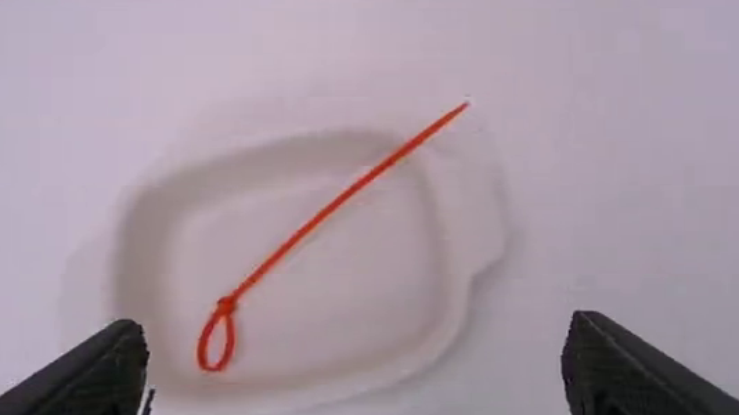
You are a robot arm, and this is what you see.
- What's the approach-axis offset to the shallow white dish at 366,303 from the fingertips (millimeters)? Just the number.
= 162
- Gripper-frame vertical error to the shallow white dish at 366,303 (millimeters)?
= 136 down
